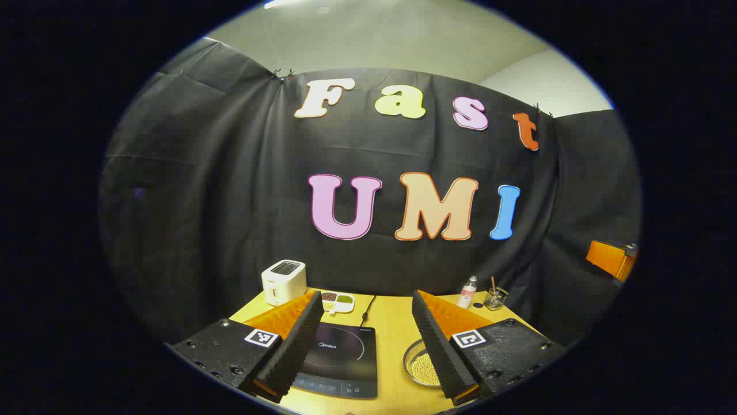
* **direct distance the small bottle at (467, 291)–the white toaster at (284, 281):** 679 mm.
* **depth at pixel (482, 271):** 713 mm.
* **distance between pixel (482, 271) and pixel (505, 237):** 214 mm.
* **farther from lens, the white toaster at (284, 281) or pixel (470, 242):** Pixel (470, 242).
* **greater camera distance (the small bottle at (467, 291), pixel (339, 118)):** Pixel (339, 118).
